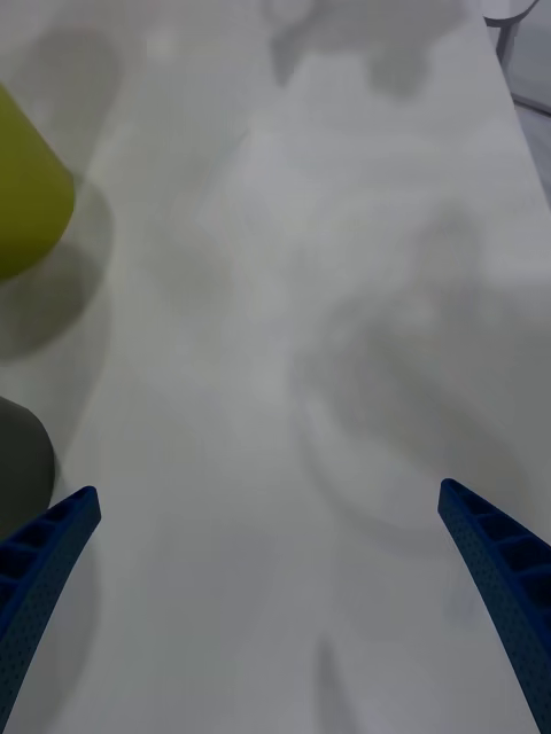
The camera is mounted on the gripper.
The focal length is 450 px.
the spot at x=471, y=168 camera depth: 37.0cm
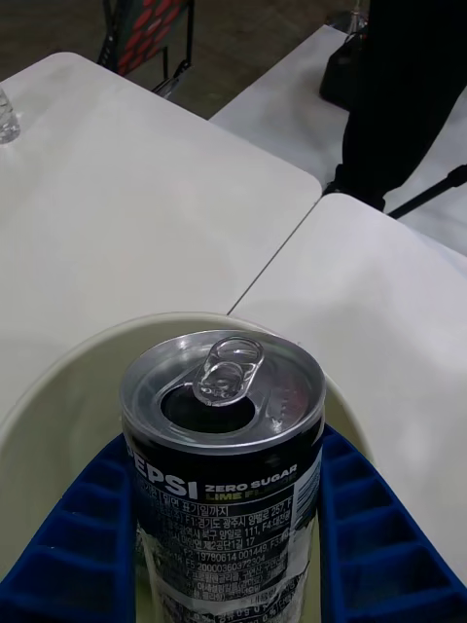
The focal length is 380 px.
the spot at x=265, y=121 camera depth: 195.0cm
